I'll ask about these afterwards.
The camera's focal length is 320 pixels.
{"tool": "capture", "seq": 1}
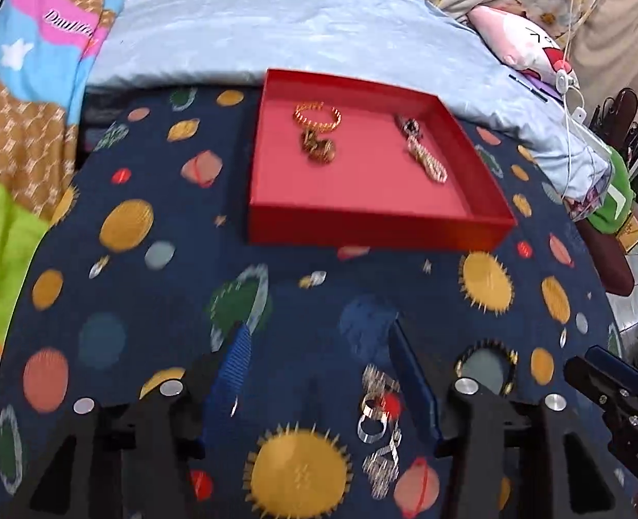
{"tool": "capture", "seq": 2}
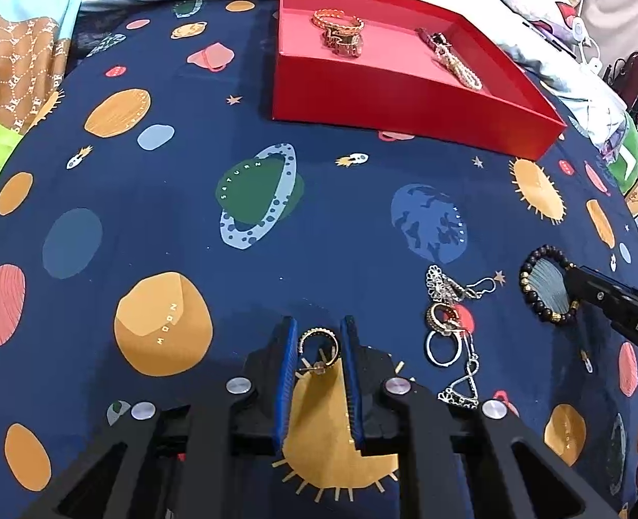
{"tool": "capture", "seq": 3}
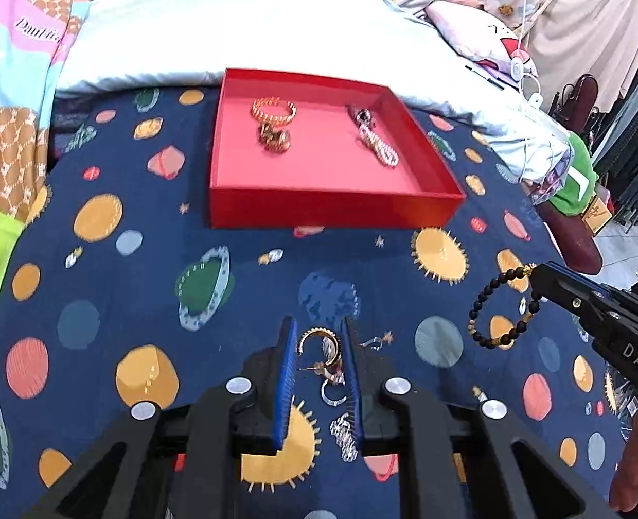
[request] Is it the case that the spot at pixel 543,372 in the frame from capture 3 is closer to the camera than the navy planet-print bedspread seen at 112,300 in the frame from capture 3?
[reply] No
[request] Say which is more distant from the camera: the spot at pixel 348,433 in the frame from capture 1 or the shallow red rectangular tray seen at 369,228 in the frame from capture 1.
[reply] The shallow red rectangular tray seen at 369,228 in the frame from capture 1 is farther.
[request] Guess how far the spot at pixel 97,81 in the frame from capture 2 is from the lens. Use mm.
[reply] Approximately 189 millimetres.
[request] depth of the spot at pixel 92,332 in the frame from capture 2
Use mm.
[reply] The camera is 116 millimetres from the spot at pixel 92,332 in the frame from capture 2.
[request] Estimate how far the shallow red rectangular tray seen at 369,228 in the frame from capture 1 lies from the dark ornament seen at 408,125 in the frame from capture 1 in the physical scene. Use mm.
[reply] Roughly 226 millimetres in a straight line.
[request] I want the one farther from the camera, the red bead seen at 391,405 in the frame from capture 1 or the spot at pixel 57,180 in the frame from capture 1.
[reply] It's the spot at pixel 57,180 in the frame from capture 1.
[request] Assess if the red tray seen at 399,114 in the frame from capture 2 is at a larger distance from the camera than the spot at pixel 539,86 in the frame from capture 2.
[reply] No
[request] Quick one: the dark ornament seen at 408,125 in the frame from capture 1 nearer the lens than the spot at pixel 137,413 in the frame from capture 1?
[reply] No
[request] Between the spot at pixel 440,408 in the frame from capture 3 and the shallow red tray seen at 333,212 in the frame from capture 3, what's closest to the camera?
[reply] The spot at pixel 440,408 in the frame from capture 3 is nearer.
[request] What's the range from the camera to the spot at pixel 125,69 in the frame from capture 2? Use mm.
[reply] 200 millimetres, roughly.
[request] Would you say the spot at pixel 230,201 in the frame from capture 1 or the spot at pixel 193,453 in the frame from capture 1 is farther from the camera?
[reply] My answer is the spot at pixel 230,201 in the frame from capture 1.
